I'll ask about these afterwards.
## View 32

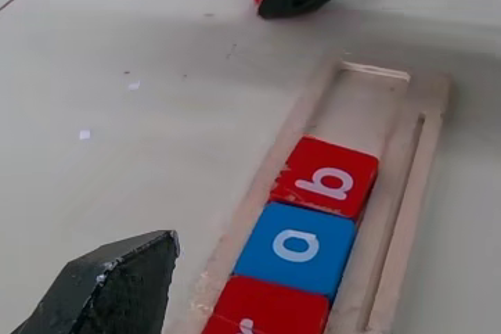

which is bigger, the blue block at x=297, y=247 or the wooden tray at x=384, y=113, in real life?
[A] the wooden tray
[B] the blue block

A

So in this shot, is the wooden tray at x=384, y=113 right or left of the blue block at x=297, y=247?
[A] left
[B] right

B

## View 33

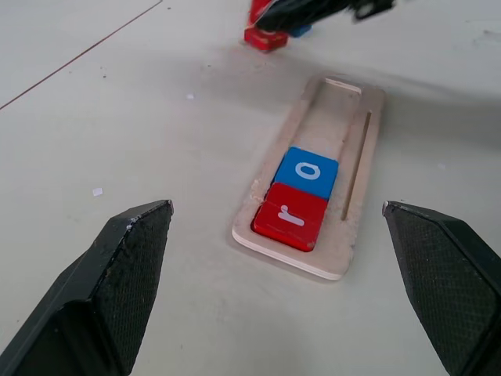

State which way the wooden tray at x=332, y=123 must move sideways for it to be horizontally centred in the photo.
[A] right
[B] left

B

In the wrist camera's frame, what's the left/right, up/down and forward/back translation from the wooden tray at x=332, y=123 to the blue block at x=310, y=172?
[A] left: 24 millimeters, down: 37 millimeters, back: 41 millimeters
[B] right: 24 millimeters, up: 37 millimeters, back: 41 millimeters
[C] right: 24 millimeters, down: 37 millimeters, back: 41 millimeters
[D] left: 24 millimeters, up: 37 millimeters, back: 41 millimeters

A

